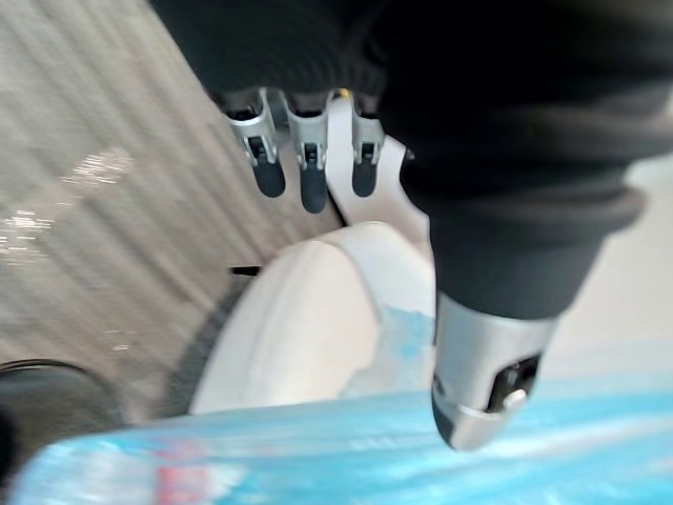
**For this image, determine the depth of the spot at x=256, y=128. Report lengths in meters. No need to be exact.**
It's 0.14 m away.

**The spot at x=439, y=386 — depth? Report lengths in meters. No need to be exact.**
Close to 0.08 m.

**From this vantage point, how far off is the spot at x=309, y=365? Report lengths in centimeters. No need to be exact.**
I'd say 59 cm.

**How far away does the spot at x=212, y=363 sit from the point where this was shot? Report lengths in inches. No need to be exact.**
The camera is 25 in from the spot at x=212, y=363.

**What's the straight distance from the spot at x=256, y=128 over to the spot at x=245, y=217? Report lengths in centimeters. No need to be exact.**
Approximately 108 cm.

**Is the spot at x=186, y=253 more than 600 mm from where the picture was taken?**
yes

